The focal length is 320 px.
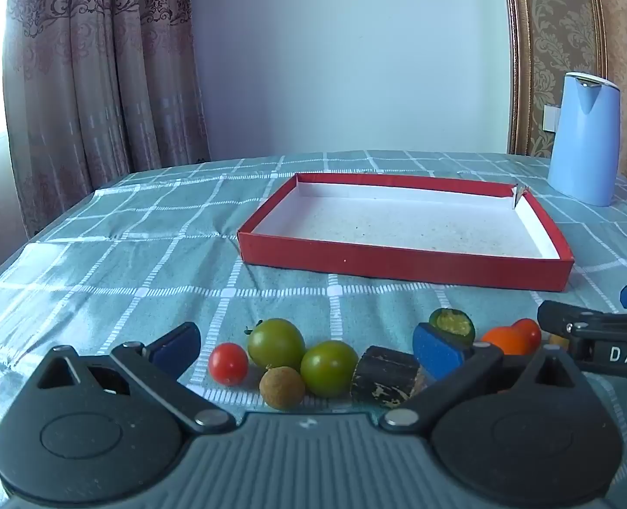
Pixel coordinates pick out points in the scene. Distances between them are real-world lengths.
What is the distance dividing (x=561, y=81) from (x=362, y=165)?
869 millimetres

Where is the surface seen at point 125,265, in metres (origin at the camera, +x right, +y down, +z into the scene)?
(-0.209, 0.014, 0.316)

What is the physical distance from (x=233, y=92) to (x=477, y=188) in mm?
1125

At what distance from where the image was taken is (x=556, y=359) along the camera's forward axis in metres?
0.071

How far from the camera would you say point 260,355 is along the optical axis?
0.185m

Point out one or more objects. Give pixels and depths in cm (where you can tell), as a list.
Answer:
- light blue kettle (584, 139)
- shallow red box (403, 265): 26.2 cm
- cut green fruit (451, 323)
- red cherry tomato (228, 363): 18.2 cm
- brown longan (282, 387): 16.4 cm

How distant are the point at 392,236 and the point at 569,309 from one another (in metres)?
0.214

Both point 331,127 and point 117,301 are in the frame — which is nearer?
point 117,301

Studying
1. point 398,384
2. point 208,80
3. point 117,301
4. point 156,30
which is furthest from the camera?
point 208,80

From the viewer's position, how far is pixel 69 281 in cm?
29.0

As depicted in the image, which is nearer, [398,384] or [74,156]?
[398,384]

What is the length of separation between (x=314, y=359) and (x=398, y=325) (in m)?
0.086

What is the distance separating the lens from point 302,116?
1.176 meters

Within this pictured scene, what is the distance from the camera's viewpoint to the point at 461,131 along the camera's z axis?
103.9 centimetres

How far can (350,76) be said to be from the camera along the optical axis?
105.2 centimetres

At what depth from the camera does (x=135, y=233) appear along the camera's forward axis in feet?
1.268

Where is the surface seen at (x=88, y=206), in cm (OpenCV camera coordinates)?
(-43.7, -9.0, 51.4)

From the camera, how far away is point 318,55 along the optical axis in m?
1.037
